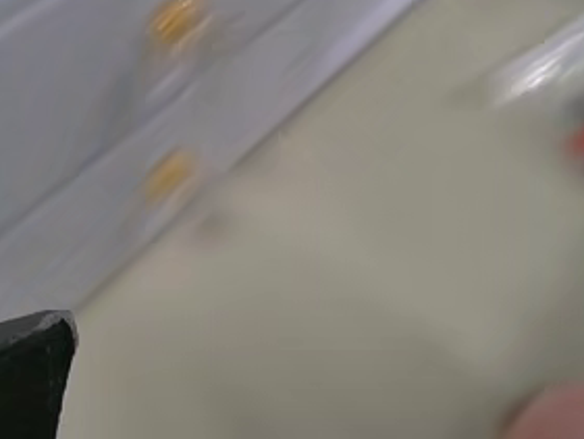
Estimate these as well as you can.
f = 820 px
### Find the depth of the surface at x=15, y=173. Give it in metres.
0.17

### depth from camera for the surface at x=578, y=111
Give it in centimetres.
33

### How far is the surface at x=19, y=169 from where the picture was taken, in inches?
7

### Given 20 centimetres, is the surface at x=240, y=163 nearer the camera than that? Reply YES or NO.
NO

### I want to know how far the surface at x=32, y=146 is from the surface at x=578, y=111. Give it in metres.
0.24

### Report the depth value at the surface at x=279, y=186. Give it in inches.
11

